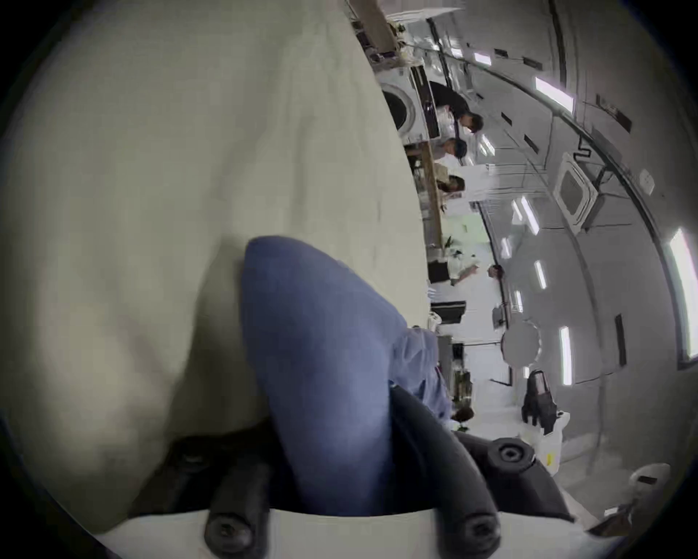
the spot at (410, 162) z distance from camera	208.6 centimeters
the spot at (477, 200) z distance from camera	615.2 centimeters
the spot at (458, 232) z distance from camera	499.6 centimeters
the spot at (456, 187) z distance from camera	236.4 centimeters
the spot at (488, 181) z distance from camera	540.5 centimeters
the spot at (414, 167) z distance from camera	215.5 centimeters
